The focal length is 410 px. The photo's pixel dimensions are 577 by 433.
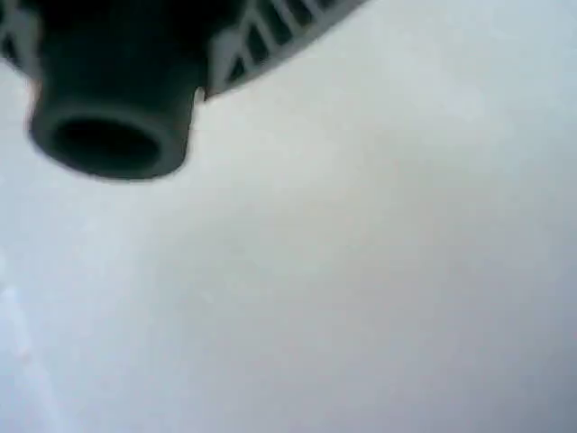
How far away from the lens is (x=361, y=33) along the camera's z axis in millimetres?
146

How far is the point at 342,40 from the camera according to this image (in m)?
0.147

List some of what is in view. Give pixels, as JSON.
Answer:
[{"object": "black sleeve", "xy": [108, 126]}]
